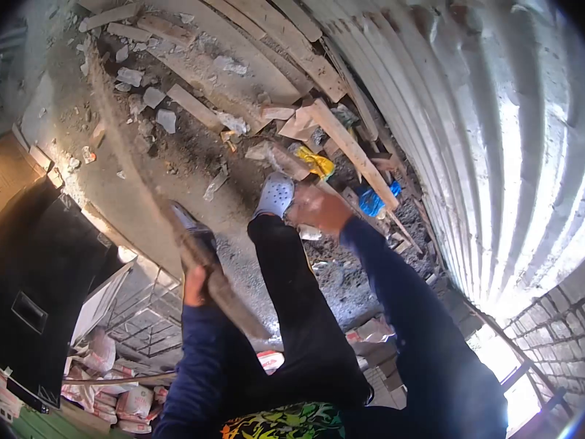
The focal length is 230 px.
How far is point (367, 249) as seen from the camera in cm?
40.4

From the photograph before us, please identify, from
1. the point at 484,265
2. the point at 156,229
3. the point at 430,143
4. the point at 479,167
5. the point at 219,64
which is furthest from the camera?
the point at 156,229

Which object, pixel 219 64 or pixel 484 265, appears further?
pixel 484 265

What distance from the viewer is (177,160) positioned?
2.385 feet

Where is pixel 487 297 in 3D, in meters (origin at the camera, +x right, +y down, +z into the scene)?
(1.201, 0.466, 0.922)

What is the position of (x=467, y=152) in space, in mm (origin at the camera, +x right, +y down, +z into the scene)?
(324, -125, 309)

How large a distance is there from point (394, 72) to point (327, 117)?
0.31 metres

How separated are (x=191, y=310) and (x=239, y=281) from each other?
76.1 cm

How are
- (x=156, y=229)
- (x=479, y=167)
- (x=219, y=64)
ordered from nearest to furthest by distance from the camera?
(x=479, y=167), (x=219, y=64), (x=156, y=229)

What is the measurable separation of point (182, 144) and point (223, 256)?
20.91 inches

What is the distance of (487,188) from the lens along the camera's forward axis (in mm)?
319

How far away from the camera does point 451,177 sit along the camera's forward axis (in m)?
0.50

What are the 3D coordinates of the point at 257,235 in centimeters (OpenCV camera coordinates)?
(-11.6, 5.4, 73.6)

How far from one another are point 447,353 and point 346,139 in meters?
0.69

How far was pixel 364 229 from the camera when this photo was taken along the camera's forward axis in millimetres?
403

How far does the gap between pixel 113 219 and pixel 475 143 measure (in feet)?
3.97

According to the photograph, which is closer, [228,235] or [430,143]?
[430,143]

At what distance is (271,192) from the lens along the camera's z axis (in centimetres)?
82.4

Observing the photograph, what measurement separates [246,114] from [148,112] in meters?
0.36

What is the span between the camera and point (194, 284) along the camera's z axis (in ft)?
1.20

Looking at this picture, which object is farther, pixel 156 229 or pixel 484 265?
pixel 156 229

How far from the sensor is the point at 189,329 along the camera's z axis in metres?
0.35

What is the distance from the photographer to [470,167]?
330 mm
